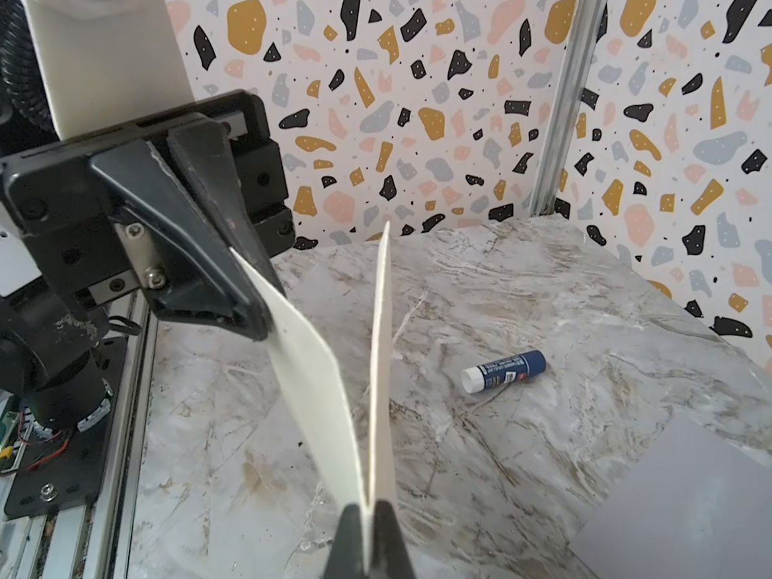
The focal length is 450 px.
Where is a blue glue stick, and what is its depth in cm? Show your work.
Location: (525, 365)
Opposite edges: (461, 383), (545, 359)
Apparent size = sqrt((545 - 461)^2 + (383 - 359)^2) = 87 px
True size ≈ 10.3 cm
Depth = focal length * true size / apparent size = 450 * 10.3 / 87 = 53.3 cm
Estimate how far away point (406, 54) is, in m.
0.70
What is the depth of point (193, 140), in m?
0.16
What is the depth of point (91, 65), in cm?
15.0
